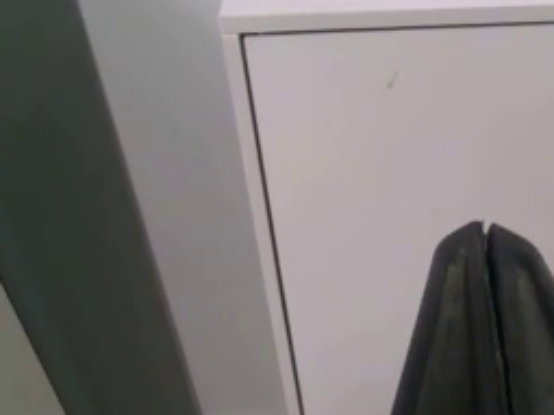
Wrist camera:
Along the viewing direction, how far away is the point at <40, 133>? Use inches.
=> 22.3 inches from the camera.
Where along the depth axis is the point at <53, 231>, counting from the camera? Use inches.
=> Estimated at 22.6 inches.
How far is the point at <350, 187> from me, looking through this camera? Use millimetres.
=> About 444 millimetres.
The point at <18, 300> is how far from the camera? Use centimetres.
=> About 51.8 centimetres from the camera.
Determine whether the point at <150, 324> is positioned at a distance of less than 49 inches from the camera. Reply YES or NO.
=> YES.
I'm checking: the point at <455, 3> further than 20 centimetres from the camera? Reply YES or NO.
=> YES.
